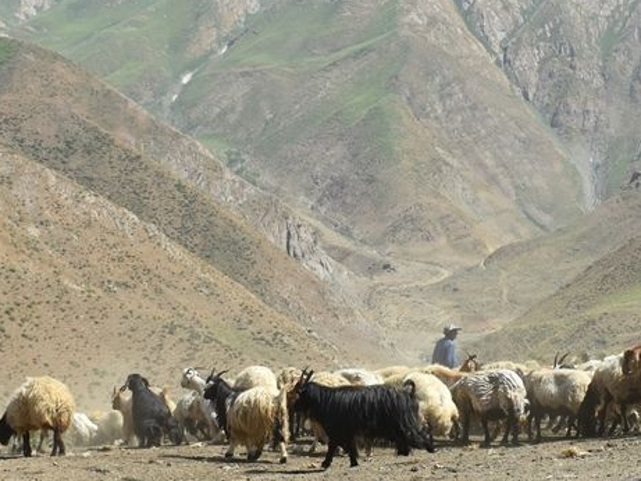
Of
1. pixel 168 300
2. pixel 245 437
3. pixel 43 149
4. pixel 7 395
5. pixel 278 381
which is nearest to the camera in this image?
pixel 245 437

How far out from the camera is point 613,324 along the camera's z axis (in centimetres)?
6209

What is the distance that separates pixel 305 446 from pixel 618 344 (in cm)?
3897

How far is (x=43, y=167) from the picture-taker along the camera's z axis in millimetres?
57486

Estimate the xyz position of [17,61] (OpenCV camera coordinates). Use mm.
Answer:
(-17675, -10457, 81941)

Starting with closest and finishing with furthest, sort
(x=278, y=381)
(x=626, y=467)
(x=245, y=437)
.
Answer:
(x=626, y=467) < (x=245, y=437) < (x=278, y=381)

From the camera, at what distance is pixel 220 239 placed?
67367 mm

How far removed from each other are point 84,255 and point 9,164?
228 inches

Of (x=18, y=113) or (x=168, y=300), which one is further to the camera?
(x=18, y=113)

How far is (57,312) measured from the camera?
4663cm

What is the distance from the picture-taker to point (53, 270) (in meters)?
49.6

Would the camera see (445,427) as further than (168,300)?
No

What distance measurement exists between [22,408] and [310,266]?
194ft

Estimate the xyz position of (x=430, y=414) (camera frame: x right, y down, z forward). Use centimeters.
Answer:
(150, 240, 1806)

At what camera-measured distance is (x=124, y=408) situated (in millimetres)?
25324

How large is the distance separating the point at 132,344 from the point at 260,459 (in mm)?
30458

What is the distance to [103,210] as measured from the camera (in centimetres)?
5815

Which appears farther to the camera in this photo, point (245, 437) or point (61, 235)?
point (61, 235)

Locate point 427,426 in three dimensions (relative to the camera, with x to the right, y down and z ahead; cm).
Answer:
(139, 242, 1711)

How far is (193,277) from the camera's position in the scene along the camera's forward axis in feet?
184

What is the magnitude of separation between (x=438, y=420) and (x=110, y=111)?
2574 inches

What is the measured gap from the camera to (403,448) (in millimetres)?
15868

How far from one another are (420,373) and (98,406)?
22367 millimetres
